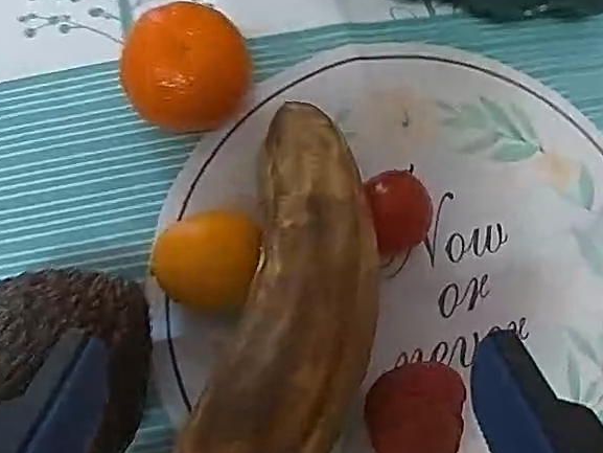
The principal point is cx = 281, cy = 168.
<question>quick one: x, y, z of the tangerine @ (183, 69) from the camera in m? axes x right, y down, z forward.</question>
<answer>(-0.032, -0.035, 0.208)</answer>
